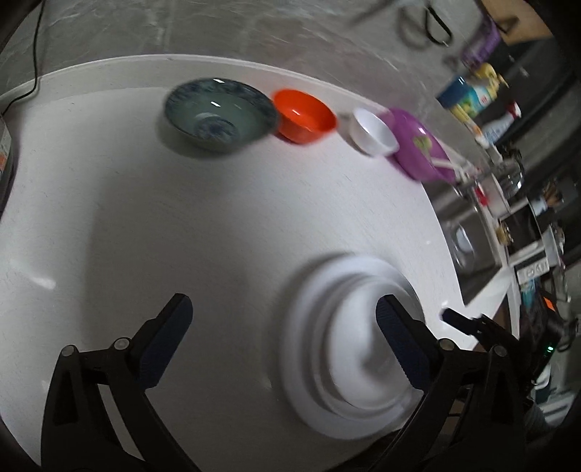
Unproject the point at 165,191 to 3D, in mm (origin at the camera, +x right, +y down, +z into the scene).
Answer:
(-137, -48, 218)

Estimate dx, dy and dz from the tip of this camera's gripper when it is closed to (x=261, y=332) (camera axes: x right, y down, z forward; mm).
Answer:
(-27, 62, 75)

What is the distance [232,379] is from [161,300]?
10.1cm

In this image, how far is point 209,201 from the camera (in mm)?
236

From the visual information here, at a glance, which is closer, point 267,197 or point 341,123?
point 267,197

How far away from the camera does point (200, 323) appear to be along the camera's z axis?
0.186 m

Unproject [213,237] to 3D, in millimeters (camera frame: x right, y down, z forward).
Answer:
(-78, 3, 223)

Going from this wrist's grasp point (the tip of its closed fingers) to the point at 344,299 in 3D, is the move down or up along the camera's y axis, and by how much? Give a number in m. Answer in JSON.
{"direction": "down", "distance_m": 0.036}

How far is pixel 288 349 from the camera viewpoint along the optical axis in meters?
0.205

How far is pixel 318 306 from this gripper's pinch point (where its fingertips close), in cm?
12.0

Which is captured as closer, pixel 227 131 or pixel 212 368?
pixel 212 368

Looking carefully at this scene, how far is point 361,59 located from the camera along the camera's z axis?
0.298 metres

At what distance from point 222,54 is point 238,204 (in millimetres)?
263

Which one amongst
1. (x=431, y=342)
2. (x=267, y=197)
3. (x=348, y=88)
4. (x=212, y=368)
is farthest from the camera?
(x=348, y=88)

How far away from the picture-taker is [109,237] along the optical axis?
0.174 meters

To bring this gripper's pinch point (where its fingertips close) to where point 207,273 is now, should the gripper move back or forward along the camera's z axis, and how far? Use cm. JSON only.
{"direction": "forward", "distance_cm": 7.7}

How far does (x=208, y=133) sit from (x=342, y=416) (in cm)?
38.7

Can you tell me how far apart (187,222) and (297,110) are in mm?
278

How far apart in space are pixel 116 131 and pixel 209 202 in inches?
7.20

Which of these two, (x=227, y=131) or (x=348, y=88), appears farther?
(x=348, y=88)

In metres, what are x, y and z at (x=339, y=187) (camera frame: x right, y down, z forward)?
(0.076, -0.070, 0.324)

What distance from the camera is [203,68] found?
10.57 inches

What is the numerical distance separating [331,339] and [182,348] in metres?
0.146

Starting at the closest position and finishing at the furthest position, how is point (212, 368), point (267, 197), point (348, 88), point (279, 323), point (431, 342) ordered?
point (431, 342), point (212, 368), point (279, 323), point (267, 197), point (348, 88)

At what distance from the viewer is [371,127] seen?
0.426 m

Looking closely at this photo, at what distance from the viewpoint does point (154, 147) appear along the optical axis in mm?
229

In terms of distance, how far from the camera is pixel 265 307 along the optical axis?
21.8 cm
